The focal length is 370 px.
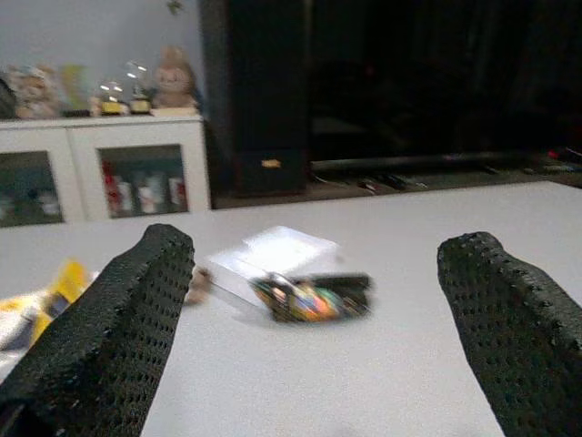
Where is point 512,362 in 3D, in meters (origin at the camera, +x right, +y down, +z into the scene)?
(0.044, 0.029, 0.073)

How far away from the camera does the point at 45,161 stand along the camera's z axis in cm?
101.3

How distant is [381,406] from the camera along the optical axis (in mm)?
270

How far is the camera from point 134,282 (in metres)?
0.07

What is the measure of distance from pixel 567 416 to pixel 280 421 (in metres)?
0.23

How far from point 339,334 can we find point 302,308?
0.142 feet

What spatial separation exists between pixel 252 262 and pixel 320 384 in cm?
18.4

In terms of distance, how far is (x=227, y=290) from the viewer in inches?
17.15

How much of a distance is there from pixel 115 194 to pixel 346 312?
95.6 cm

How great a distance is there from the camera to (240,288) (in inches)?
16.45

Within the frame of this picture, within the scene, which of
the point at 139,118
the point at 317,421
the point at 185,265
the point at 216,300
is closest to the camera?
the point at 185,265

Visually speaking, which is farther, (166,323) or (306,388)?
(306,388)

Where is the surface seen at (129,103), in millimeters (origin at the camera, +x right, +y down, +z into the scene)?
(-550, -382, 1248)

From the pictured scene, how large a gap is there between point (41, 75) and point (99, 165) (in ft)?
1.32

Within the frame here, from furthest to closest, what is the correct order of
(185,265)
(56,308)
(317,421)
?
1. (56,308)
2. (317,421)
3. (185,265)

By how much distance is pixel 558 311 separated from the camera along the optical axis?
0.213ft

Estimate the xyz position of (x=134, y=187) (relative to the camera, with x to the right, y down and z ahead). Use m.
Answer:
(-0.480, -0.087, 1.124)

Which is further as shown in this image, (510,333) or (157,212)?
(157,212)

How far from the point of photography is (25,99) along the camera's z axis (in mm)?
1165

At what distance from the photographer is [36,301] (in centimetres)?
37.6

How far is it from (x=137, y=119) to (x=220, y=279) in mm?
758

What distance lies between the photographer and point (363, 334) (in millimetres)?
350

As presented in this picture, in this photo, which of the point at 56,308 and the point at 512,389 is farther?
the point at 56,308
